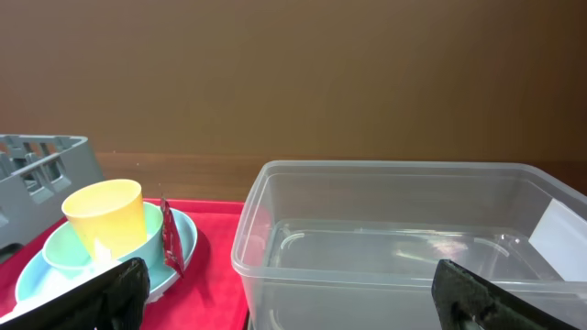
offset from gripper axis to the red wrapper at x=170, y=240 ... 5.0 in to the left, 5.2 in down.
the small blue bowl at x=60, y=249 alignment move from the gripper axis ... 9.7 in to the left, 5.6 in down.
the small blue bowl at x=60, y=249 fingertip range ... 13.1 in.
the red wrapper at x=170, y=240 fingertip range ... 10.0 in.
